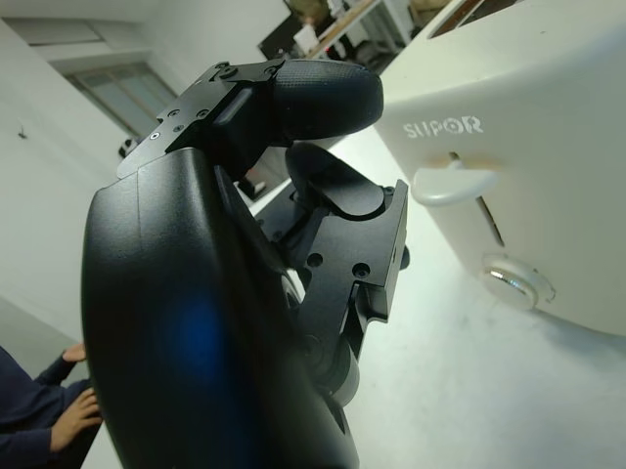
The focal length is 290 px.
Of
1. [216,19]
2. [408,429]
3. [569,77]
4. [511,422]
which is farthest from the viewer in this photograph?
[216,19]

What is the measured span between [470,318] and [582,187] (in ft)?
0.420

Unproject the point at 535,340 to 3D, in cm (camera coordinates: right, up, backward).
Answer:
(13.0, -6.5, -16.3)

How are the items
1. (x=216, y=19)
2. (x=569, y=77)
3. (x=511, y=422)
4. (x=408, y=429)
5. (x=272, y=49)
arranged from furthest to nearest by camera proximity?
(x=216, y=19) > (x=272, y=49) > (x=408, y=429) > (x=511, y=422) > (x=569, y=77)

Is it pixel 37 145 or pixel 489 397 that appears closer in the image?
pixel 489 397

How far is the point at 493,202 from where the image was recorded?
128mm

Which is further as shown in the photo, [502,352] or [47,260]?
[47,260]

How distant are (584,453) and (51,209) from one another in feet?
9.708

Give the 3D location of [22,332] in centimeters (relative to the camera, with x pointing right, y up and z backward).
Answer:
(-202.3, -76.0, -202.9)

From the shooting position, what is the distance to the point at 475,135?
0.356ft

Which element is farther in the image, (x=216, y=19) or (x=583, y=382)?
(x=216, y=19)

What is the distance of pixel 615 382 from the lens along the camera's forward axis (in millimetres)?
128

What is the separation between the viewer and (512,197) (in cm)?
11.8

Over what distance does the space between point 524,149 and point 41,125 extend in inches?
126.85

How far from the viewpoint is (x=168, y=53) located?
3823 millimetres

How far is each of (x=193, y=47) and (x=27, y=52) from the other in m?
1.815

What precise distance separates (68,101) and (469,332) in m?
3.403

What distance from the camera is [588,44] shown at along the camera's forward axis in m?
0.072

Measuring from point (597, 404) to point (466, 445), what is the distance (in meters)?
0.064

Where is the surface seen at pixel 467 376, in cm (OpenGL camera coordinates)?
(9.7, -9.0, -17.4)

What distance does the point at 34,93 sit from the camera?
2320mm

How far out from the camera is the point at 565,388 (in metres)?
0.139

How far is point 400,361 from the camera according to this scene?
210mm
